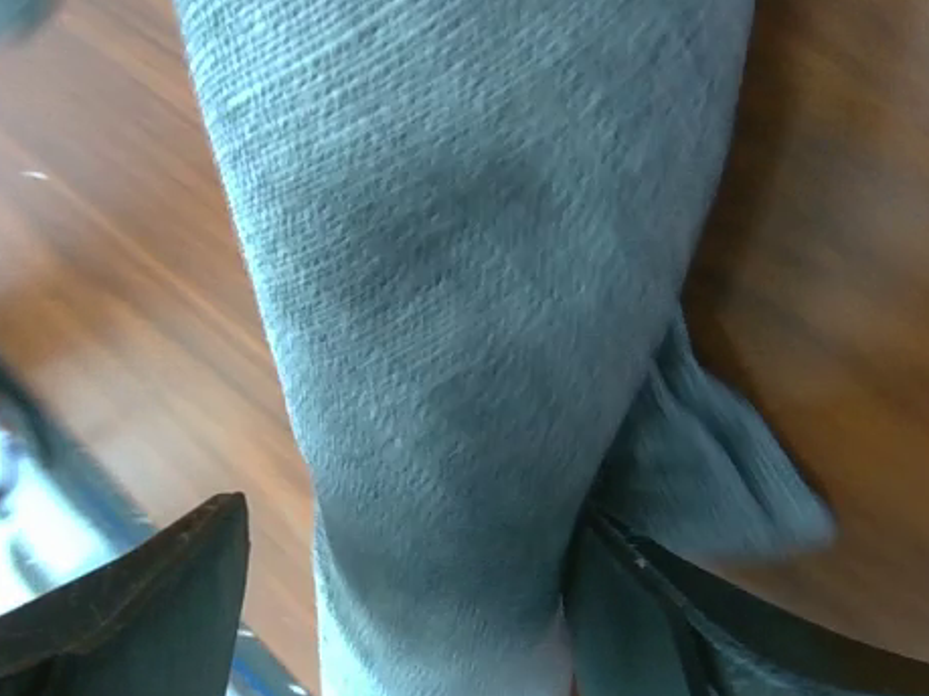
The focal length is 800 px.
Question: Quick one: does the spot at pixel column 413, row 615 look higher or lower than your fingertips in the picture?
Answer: In the picture, the spot at pixel column 413, row 615 appears lower than the fingertips.

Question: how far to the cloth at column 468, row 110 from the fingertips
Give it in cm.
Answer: That's about 8.3 cm.

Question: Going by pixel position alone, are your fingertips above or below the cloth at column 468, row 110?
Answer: The fingertips appear below the cloth at column 468, row 110 in the shot.

